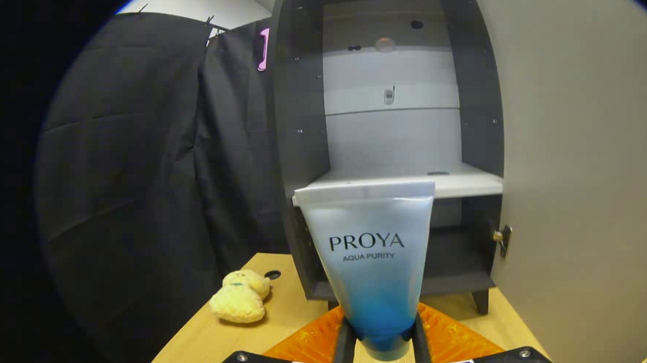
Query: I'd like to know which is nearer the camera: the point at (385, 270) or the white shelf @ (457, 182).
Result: point at (385, 270)
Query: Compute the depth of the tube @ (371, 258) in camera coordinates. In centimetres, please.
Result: 8.3
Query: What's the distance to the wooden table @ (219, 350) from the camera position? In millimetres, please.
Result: 356
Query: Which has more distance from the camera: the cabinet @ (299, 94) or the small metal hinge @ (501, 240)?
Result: cabinet
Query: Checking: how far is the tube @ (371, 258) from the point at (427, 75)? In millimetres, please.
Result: 606
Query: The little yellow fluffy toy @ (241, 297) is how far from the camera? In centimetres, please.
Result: 46.8
